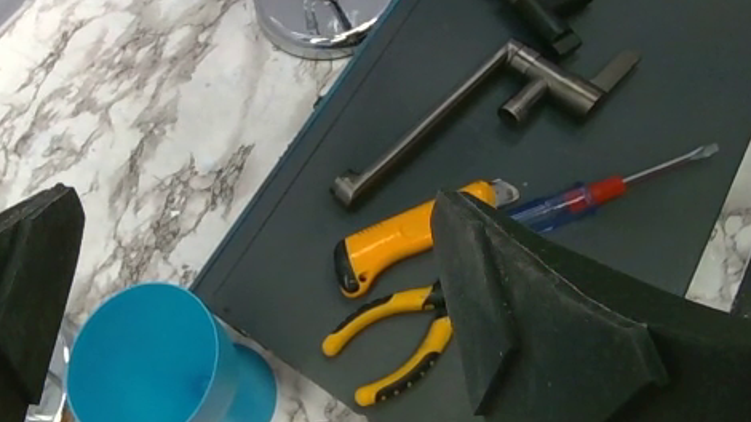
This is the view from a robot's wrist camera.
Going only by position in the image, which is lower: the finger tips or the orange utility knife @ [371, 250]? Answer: The orange utility knife @ [371, 250]
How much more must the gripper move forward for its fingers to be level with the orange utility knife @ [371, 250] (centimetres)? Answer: Approximately 13 cm
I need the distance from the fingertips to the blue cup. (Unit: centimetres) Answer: Approximately 29 cm
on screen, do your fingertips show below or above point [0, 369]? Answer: Above
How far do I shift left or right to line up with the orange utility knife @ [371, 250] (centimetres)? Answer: Right: 7 cm
